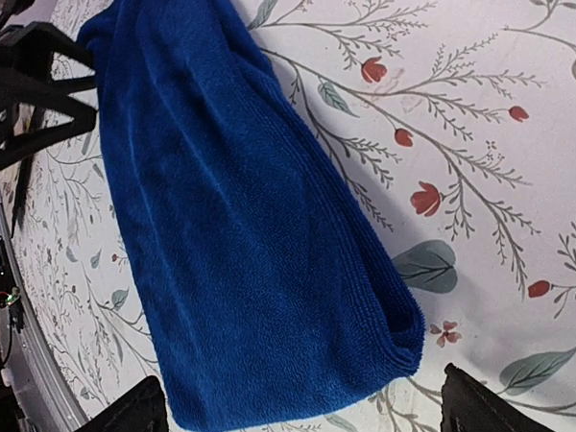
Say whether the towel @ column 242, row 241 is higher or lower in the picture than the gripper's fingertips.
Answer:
Higher.
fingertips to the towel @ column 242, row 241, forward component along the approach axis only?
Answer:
69 mm.
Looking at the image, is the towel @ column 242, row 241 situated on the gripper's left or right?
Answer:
Left.
